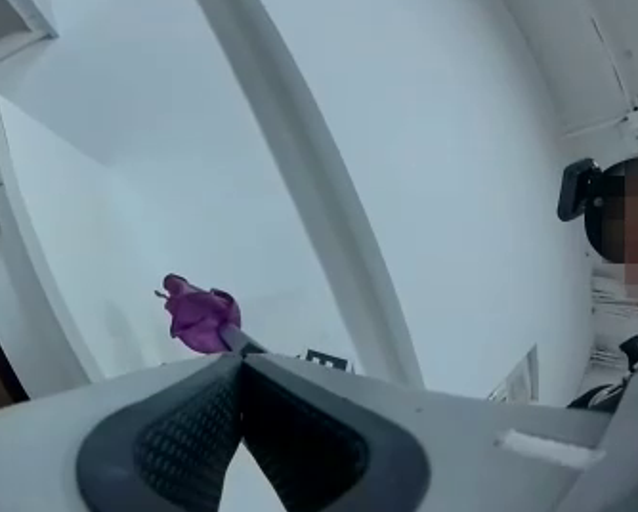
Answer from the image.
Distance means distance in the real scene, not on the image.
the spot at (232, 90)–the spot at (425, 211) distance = 0.820m
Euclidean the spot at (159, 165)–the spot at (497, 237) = 1.407m
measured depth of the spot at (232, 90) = 0.880m
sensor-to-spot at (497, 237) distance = 1.271m
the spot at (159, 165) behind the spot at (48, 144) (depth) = 0.447m
